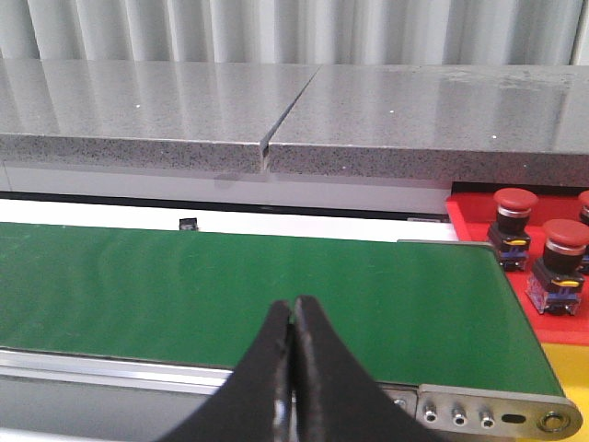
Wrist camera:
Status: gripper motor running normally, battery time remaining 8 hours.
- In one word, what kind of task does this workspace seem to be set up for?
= Sorting
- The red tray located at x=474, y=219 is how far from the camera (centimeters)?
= 53
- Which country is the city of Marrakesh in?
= Marrakesh is in Morocco.
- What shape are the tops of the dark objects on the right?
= Round and flat-topped
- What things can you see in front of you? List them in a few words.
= Green belt, red and yellow areas, dark red-topped objects, grey slabs, gripper
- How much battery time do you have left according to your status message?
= 8 hours
